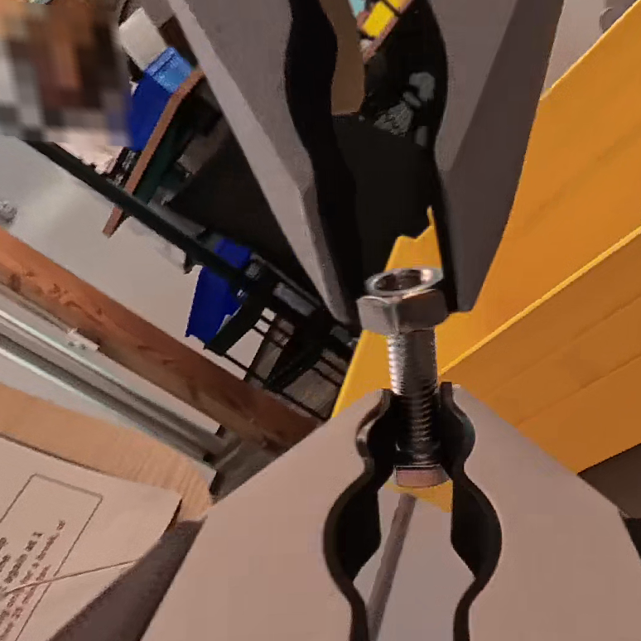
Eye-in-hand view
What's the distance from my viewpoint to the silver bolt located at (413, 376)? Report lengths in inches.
5.1 in
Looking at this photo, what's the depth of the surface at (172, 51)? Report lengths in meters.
2.489 m
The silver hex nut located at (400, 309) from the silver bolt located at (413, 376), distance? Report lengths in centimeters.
1.6 cm
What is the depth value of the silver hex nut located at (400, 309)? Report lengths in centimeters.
12.1 cm
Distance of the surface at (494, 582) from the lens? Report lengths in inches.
3.0 in
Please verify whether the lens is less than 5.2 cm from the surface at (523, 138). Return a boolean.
False
